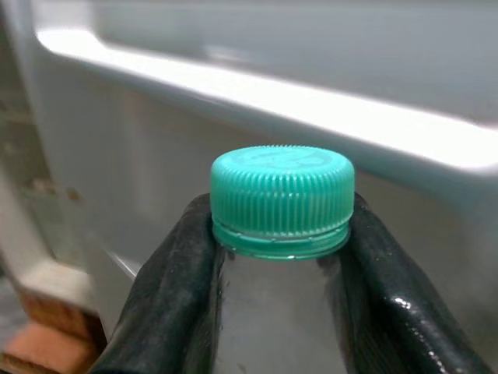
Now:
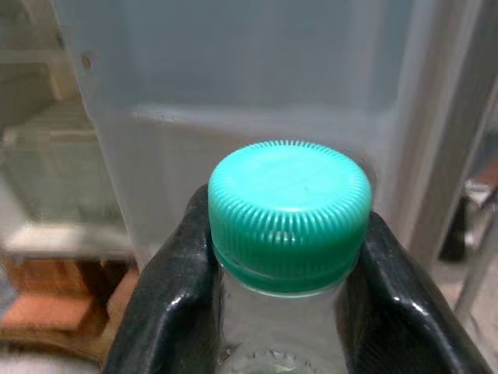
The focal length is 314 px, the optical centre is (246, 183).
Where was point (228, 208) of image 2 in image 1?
moved
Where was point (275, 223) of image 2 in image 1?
moved
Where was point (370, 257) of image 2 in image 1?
on the gripper
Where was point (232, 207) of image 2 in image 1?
moved
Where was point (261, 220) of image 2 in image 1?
moved
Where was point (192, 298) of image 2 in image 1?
on the gripper
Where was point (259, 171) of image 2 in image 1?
moved
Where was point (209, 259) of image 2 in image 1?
on the gripper
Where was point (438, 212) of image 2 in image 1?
out of view
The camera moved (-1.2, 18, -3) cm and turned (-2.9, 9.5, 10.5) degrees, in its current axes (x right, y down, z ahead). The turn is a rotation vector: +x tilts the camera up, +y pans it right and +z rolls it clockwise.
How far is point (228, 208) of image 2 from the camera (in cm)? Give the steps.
Match in image 1: it moved, so can't triangulate
Depth ~ 6.0 cm
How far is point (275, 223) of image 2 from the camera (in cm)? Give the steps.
Match in image 1: it moved, so can't triangulate
Depth ~ 5.6 cm
